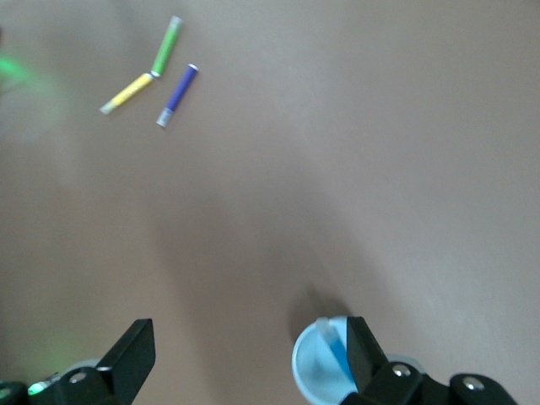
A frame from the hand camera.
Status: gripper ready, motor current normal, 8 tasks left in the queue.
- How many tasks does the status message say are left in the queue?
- 8 tasks
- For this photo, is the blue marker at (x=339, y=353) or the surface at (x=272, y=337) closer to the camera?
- the blue marker at (x=339, y=353)
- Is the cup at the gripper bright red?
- No, the cup at the gripper is pale blue.
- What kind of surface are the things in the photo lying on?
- They are on a smooth, plain, greyish-brown surface.
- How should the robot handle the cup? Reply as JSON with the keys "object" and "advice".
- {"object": "cup", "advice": "Grip it gently and keep it upright so that whatever is inside doesn't fall out."}
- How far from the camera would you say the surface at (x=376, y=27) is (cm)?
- approx. 52.0 centimetres
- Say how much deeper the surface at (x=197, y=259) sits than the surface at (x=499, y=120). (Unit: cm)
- approx. 11.4 centimetres
